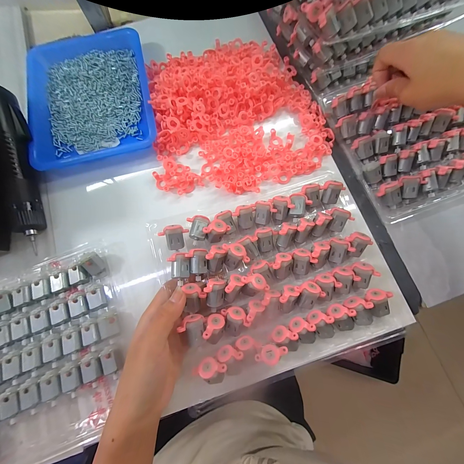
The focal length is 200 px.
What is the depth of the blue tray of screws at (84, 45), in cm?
30.4
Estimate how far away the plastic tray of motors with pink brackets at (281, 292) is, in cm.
23.0
